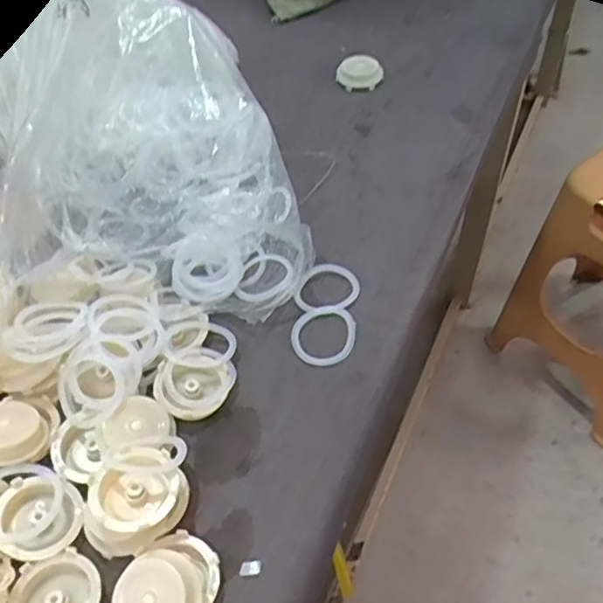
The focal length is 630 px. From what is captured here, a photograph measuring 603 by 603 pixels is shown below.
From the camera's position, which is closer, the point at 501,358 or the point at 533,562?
the point at 533,562

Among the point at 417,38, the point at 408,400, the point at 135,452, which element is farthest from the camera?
the point at 408,400

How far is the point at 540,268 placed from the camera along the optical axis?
1240 millimetres

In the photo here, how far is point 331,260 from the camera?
1.970 ft

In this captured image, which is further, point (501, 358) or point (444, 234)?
point (501, 358)

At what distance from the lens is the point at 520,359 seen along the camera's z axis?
137.4cm

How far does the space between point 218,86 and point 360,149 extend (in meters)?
0.172

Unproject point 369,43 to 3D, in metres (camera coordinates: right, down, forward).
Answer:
(0.096, -0.367, 0.893)

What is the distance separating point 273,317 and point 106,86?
322 millimetres

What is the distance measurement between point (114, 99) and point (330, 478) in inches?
17.99

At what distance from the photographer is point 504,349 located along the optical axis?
137.6 centimetres

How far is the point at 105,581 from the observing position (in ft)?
1.367

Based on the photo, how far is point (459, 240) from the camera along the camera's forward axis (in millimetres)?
1345

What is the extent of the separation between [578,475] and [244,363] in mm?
950

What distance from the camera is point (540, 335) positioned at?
133.8cm

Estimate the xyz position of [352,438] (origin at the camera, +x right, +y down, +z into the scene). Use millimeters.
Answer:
(39, 105, 484)

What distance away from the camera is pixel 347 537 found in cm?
110.4

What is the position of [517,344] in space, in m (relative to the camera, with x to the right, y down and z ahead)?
(0.470, 0.094, 1.366)

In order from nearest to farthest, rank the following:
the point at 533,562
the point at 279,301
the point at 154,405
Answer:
the point at 154,405 → the point at 279,301 → the point at 533,562

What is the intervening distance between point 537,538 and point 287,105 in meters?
0.869

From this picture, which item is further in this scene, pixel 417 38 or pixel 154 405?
pixel 417 38

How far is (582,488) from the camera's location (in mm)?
1195

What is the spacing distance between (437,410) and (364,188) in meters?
0.734
